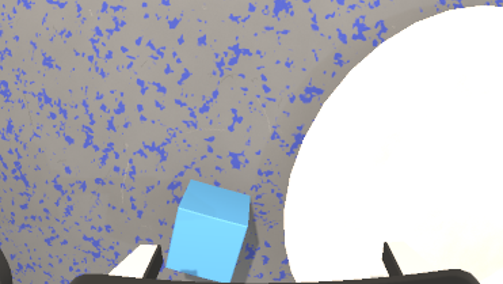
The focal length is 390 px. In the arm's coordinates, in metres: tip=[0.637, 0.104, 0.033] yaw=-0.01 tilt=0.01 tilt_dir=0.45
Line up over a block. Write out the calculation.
Block: at (209, 231)
Going straight down, the gripper lands at: (269, 172)
Gap right in the image ≈ -0.033 m
Gap up in the image ≈ -0.017 m
Image right, in the arm's axes = (cos(yaw), sin(yaw)) = (cos(-0.01), sin(-0.01)) = (1.000, -0.010)
Image up, in the arm's axes = (-sin(yaw), cos(yaw)) = (0.010, 1.000)
Move = gap right · image right + gap up · image up = -0.033 · (1.000, -0.010) + (-0.017) · (0.010, 1.000) = (-0.033, -0.017) m
Goal = tip + move = (0.637, 0.104) + (-0.033, -0.017) = (0.604, 0.087) m
Distance to move = √((-0.033)² + (-0.017)²) = 0.037 m
Lined up before the move (within 0.02 m)? 0.037 ≥ 0.02, so no
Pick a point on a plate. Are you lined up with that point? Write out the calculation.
Plate: at (454, 156)
Going straight down, the gripper lands at: (269, 172)
Gap right in the image ≈ 0.119 m
Gap up in the image ≈ 0.008 m
Image right, in the arm's axes = (cos(yaw), sin(yaw)) = (cos(-0.01), sin(-0.01)) = (1.000, -0.010)
Image up, in the arm's axes = (-sin(yaw), cos(yaw)) = (0.010, 1.000)
Move = gap right · image right + gap up · image up = 0.119 · (1.000, -0.010) + 0.008 · (0.010, 1.000) = (0.119, 0.007) m
Goal = tip + move = (0.637, 0.104) + (0.119, 0.007) = (0.756, 0.111) m
Distance to move = √(0.119² + 0.007²) = 0.119 m
Lined up (within 0.02 m)? 0.119 ≥ 0.02, so no
